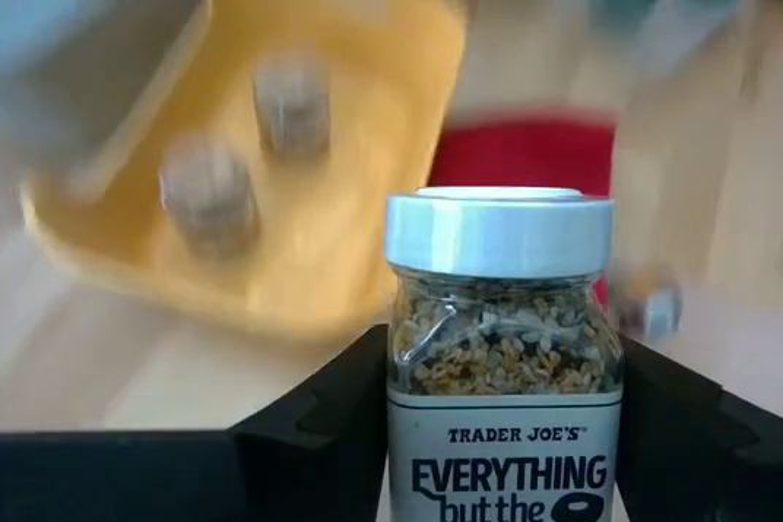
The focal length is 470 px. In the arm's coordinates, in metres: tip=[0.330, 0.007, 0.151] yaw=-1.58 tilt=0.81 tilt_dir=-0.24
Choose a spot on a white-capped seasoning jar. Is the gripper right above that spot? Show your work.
White-capped seasoning jar: at (501, 351)
Where the gripper would land: (480, 350)
Offset right in the picture ≈ -0.007 m, after correcting for the viewing angle (in raw pixels, the point is right of the landing spot)
Offset up in the picture ≈ -0.009 m
Picture right, in the arm's axes = (cos(yaw), sin(yaw)) = (cos(-1.58), sin(-1.58)) = (-0.009, -1.000)
Picture up, in the arm's axes = (-sin(yaw), cos(yaw)) = (1.000, -0.009)
Move = offset right × picture right + offset up × picture up = -0.007 × (-0.009, -1.000) + (-0.009) × (1.000, -0.009) = (-0.009, 0.007) m
Goal = tip + move = (0.330, 0.007) + (-0.009, 0.007) = (0.321, 0.014) m
Length of the move = √((-0.009)² + 0.007²) = 0.011 m
Lined up (within 0.02 m)? 0.011 < 0.02, so yes
